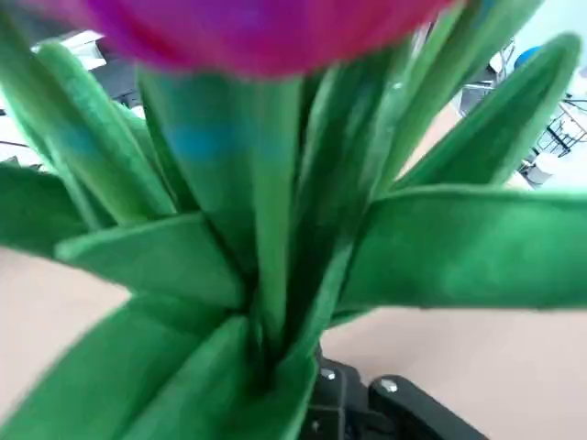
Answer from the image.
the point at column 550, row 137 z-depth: 152.9 cm.
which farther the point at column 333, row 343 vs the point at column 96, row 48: The point at column 96, row 48.
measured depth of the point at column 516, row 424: 44.9 cm.
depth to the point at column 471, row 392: 46.4 cm.
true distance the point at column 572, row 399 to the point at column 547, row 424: 5.1 cm.
